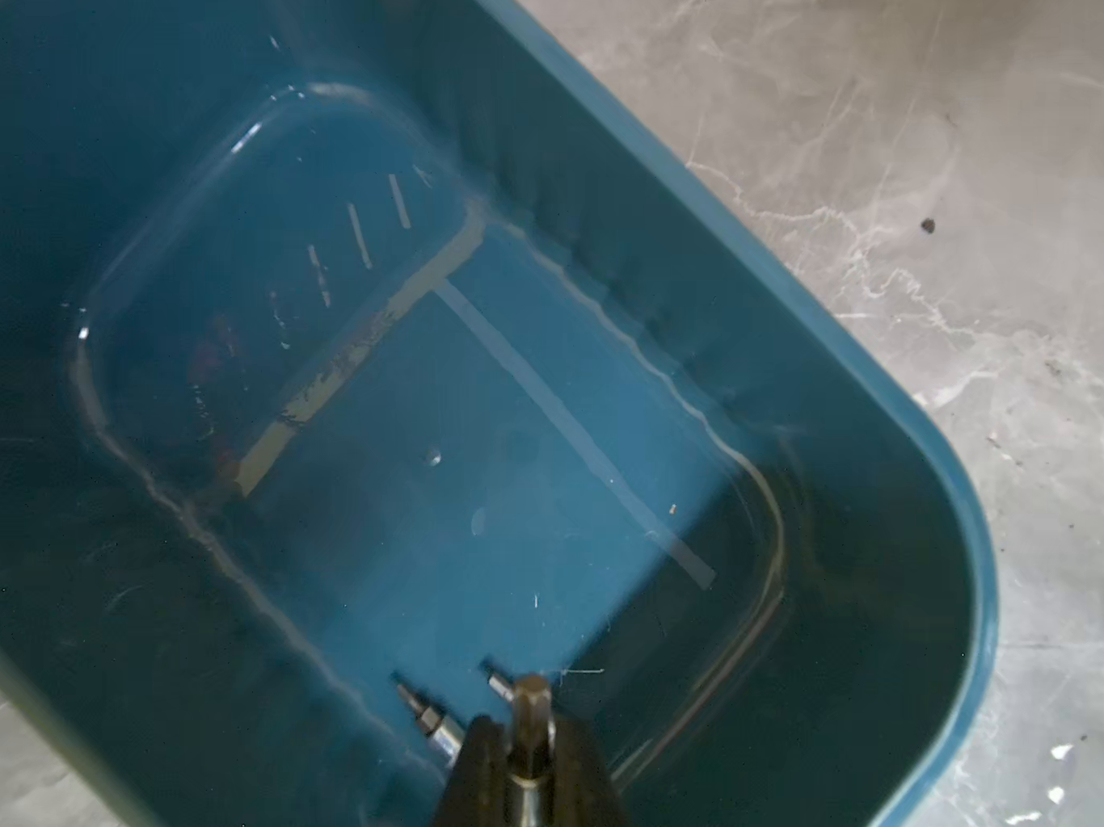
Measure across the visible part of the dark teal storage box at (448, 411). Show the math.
Real size: about 16.4 cm
Edges: (85, 771), (688, 174)
Size in pixels = sqrt((688 - 85)^2 + (771 - 174)^2) = 849 px
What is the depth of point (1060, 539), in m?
0.178
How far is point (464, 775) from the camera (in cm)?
7.8
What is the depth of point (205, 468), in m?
0.171
